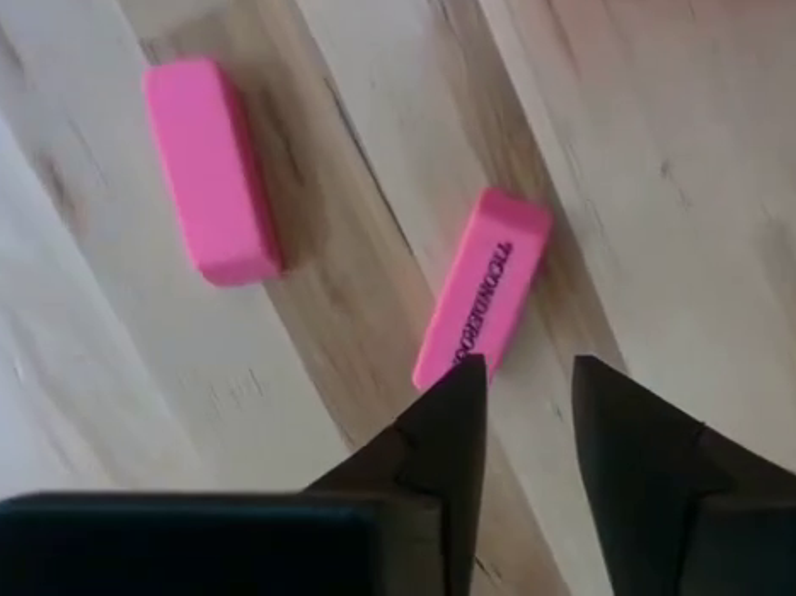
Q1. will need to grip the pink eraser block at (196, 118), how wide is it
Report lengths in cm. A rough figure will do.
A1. My estimate is 2 cm.

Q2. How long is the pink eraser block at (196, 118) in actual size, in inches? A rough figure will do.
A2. I'd put the pink eraser block at (196, 118) at 2 in.

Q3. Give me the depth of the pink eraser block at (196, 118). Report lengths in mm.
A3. Depth: 140 mm.

